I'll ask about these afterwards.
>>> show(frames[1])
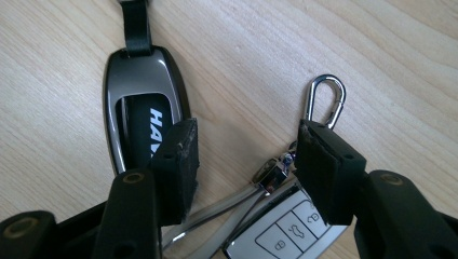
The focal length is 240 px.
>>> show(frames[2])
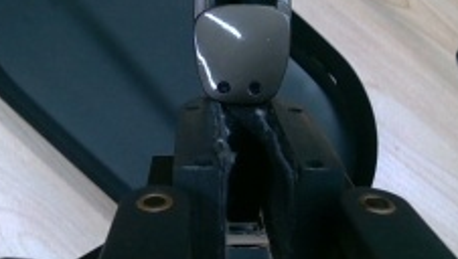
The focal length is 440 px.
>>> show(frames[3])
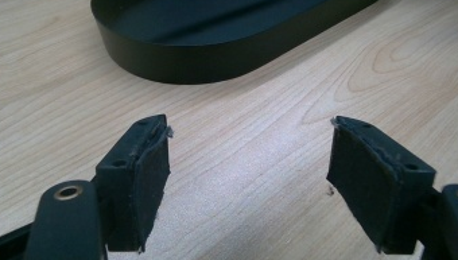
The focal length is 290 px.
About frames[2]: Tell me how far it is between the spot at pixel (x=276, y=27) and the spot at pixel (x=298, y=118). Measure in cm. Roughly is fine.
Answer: 2 cm
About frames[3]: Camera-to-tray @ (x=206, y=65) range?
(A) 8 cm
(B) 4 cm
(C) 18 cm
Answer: C
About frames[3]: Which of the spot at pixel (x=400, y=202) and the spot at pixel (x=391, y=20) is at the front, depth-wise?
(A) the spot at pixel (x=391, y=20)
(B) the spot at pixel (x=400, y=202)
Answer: B
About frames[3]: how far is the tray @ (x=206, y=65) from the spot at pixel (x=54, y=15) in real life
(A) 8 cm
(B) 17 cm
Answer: B
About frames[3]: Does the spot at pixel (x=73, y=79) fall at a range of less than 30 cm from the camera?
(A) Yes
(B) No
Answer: A
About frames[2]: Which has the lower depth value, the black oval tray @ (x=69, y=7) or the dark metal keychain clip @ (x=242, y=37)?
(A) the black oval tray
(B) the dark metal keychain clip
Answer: B
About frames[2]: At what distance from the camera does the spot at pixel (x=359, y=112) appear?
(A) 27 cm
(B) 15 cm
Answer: A
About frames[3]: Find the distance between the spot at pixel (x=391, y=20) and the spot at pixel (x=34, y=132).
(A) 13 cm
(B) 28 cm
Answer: B
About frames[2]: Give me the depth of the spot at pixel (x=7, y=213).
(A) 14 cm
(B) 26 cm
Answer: B
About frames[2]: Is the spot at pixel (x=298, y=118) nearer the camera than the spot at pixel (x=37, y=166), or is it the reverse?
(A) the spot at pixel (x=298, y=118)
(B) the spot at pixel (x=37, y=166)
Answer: A
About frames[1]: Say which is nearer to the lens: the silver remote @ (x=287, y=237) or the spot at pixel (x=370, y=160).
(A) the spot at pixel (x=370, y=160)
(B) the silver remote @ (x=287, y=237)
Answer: B
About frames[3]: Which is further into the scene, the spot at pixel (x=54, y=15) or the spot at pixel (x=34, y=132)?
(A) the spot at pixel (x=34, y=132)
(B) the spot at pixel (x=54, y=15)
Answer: B
